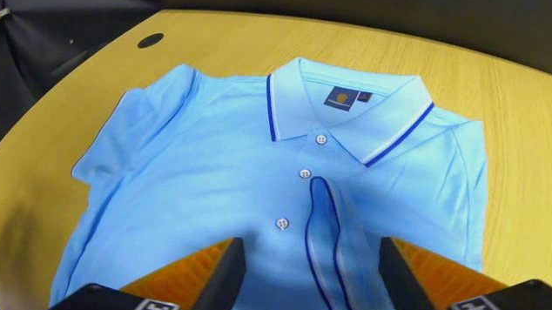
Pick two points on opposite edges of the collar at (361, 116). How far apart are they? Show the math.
Actual size ≈ 15.3 cm
Edge pixels: (267, 101), (417, 125)
Apparent size = √((417 - 267)² + (125 - 101)²) = 152 px
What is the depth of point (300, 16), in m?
0.44
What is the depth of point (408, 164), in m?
0.23
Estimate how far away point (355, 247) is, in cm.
17.3
